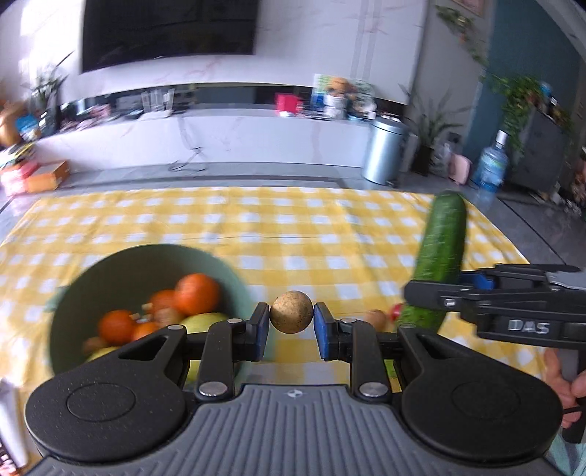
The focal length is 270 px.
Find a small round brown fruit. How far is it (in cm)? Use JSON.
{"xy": [291, 312], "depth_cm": 14.7}
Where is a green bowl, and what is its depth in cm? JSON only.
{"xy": [146, 254], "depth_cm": 25.8}
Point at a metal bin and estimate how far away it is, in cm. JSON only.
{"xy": [384, 150], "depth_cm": 150.8}
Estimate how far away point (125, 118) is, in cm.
136.5
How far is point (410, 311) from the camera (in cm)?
18.8
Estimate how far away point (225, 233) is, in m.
0.42
